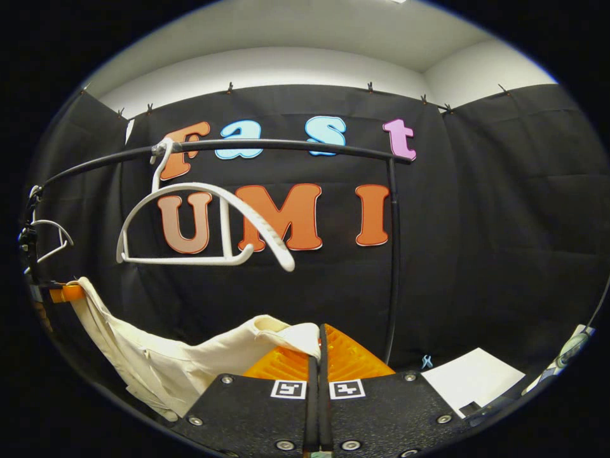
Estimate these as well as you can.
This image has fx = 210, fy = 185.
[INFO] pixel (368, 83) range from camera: 37 in
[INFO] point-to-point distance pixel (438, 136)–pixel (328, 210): 35 in
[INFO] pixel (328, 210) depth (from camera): 35 in
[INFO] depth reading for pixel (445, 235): 36 in
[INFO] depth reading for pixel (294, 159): 34 in
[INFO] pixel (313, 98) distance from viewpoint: 35 in
